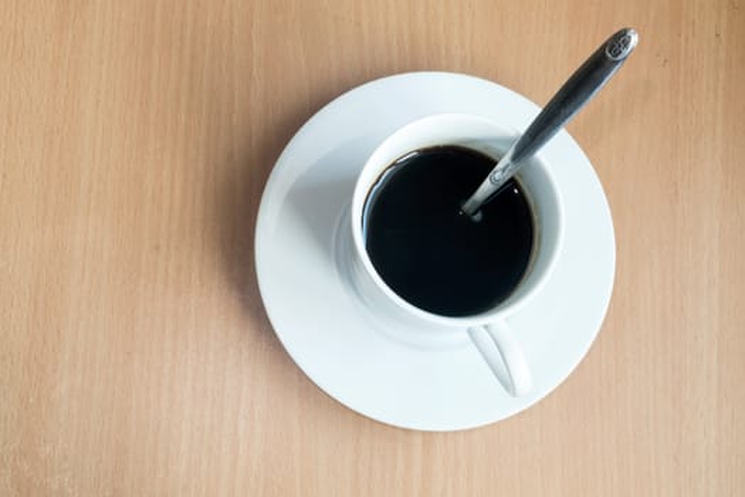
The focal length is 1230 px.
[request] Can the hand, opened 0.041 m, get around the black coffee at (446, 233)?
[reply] No.
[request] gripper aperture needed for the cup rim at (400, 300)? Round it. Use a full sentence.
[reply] The span of the cup rim at (400, 300) from edge to edge is 0.08 m.
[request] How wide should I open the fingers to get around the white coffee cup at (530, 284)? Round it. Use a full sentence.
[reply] A gripper closing on the white coffee cup at (530, 284) needs an opening of about 0.08 m.
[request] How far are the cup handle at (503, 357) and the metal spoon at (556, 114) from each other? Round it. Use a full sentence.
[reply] The actual distance between the cup handle at (503, 357) and the metal spoon at (556, 114) is close to 0.09 m.
